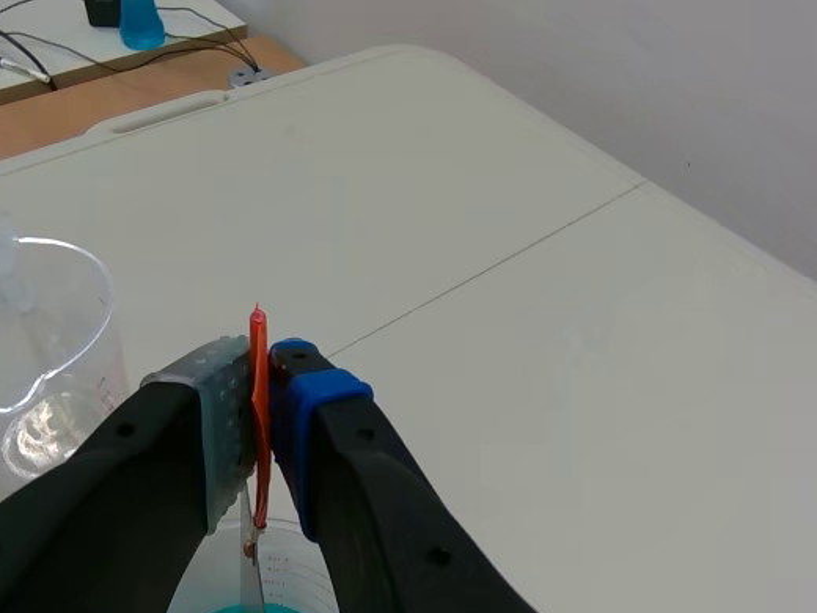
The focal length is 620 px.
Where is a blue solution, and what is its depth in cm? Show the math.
Position in the image: (142, 29)
Edge pixels: (120, 18), (159, 18)
Size in the image = 159 - 120 = 39 px
Real size: about 5.9 cm
Distance from the camera = focal length * real size / size in the image = 620 * 5.9 / 39 = 93.8 cm
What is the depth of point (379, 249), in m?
0.41
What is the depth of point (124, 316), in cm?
36.4
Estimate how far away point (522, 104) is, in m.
0.54
